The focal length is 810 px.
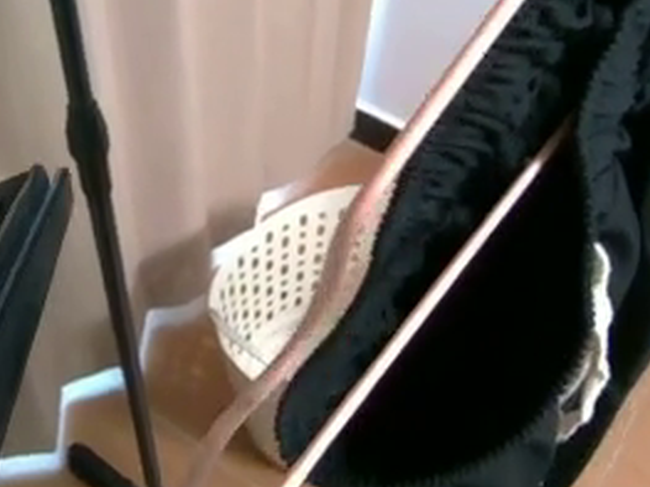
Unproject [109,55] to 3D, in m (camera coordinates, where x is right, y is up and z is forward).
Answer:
(-0.277, 0.246, 1.028)

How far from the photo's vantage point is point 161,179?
4.126 ft

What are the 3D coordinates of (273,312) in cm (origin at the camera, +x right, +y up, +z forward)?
(-8.4, -11.3, 134.7)

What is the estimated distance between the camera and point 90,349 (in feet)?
4.423

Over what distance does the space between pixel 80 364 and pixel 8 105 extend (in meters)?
0.546

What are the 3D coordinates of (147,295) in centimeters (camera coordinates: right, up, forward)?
(-30.8, -8.8, 140.0)

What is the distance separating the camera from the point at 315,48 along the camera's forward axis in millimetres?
1424

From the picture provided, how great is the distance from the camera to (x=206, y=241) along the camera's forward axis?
146.5cm

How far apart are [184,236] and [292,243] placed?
0.668 feet

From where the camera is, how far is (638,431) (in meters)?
1.406

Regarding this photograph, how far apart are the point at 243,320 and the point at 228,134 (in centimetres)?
31.2

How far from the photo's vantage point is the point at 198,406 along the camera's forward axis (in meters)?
1.395

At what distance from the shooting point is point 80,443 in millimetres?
1327

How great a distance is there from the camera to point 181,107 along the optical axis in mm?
1200

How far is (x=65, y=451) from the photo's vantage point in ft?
4.300
